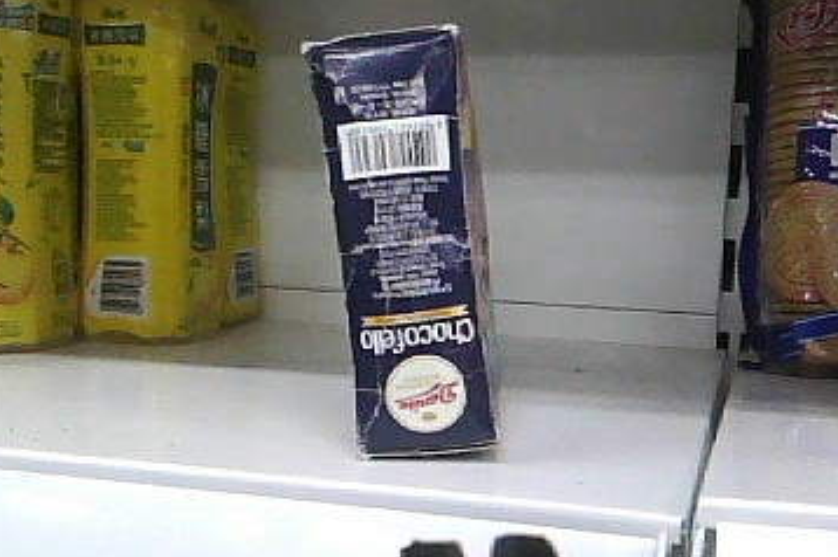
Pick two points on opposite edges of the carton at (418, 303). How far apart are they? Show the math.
Actual size ~ 12.0 cm
Edge pixels: (381, 33), (440, 455)
Size in the image = sqrt((440 - 381)**2 + (455 - 33)**2) = 426 px
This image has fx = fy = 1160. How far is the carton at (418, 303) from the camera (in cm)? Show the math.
Distance = focal length * actual size / size in the image = 1160 * 12.0 / 426 = 32.7 cm
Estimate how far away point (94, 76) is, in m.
0.548
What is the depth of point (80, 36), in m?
0.545
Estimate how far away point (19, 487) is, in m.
0.326
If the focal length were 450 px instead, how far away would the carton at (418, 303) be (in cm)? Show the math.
Distance = focal length * actual size / size in the image = 450 * 12.0 / 426 = 12.7 cm
